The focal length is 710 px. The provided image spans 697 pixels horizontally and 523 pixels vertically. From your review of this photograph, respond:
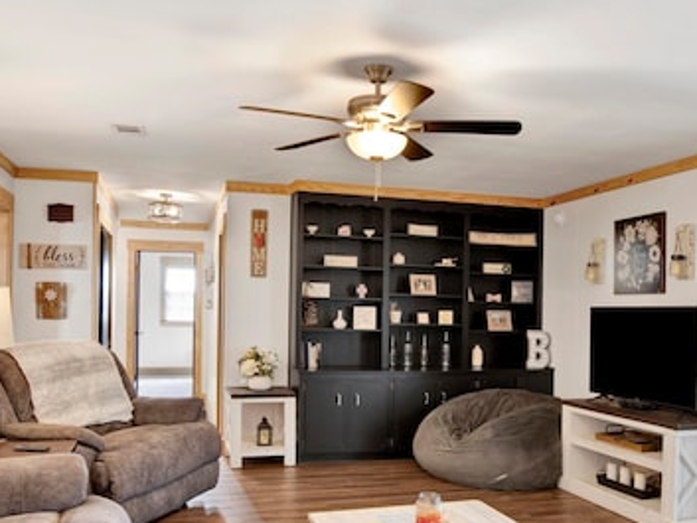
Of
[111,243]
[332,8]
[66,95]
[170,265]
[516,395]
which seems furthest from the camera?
[170,265]

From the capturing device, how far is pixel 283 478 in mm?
5320

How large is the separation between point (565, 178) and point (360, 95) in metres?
2.72

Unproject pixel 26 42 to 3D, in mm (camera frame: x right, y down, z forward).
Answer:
(-1318, -897, 3110)

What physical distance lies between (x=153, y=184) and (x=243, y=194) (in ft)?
2.99

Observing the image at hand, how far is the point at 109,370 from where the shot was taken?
487 cm

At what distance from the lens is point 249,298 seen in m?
6.33

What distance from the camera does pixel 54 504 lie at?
2.86 meters

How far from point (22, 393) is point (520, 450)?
325cm

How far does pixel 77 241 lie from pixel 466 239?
11.0ft

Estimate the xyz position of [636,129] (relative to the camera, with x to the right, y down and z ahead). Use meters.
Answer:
(1.71, -0.78, 4.14)

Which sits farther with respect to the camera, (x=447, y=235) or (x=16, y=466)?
(x=447, y=235)

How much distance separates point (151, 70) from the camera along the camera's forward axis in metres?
3.39

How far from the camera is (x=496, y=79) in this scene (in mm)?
3344

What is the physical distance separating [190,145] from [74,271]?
1.80 meters

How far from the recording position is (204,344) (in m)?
9.15

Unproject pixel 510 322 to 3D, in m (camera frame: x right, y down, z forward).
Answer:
(1.58, 0.60, 6.77)

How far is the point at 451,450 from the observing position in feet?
16.8

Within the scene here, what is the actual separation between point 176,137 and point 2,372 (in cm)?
175

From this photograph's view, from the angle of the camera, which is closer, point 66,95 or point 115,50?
point 115,50

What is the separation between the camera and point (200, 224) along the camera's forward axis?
951 cm

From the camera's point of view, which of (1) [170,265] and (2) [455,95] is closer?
(2) [455,95]

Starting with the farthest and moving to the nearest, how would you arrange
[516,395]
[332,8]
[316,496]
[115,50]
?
[516,395] → [316,496] → [115,50] → [332,8]
